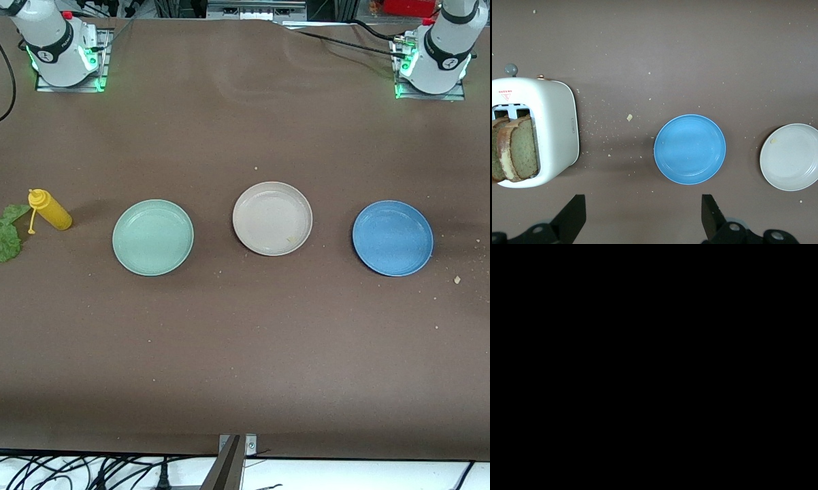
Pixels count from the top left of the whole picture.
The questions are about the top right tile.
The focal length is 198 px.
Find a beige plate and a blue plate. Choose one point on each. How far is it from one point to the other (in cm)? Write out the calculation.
Beige plate: at (790, 156), depth ≈ 57.0 cm
Blue plate: at (689, 149), depth ≈ 55.7 cm
Offset across the image ≈ 29.6 cm
Depth offset = 57.0 − 55.7 = 1.3 cm
Straight-line distance = √(offset across the image² + depth offset²) = √(29.6² + 1.3²) = 29.6 cm
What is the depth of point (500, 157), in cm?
30.8
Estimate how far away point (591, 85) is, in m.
0.529
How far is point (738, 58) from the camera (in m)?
0.535
